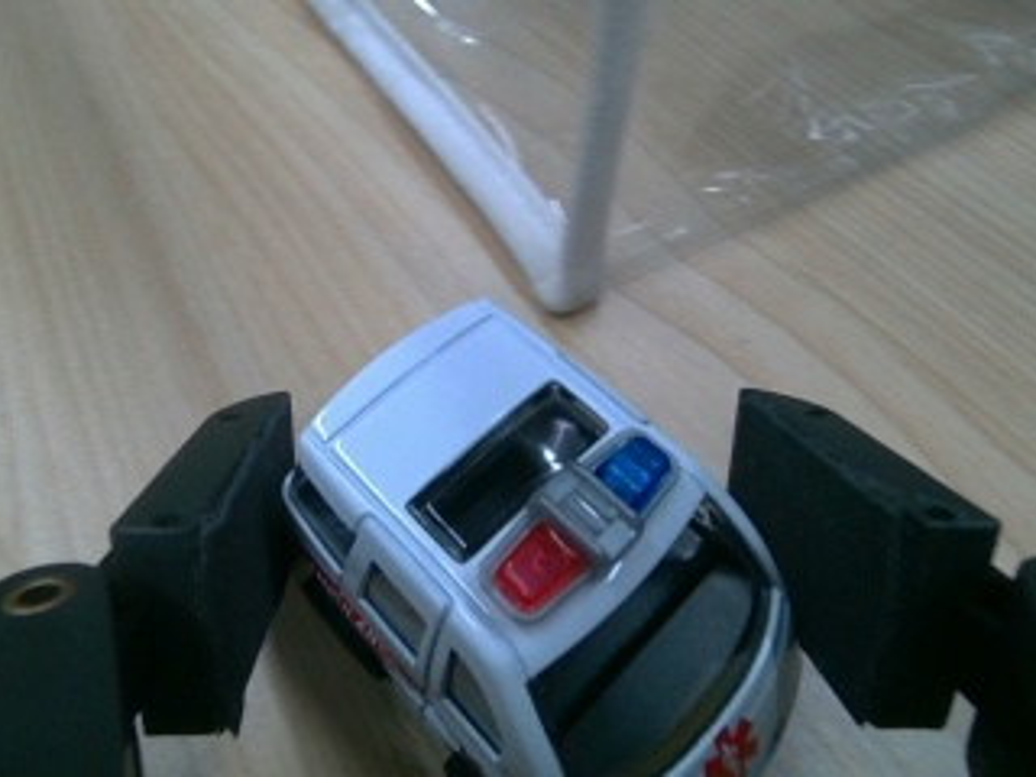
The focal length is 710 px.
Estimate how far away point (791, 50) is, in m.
0.163
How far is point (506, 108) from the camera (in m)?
0.153
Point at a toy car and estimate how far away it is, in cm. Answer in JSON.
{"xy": [545, 571], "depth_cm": 6.7}
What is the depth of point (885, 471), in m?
0.070
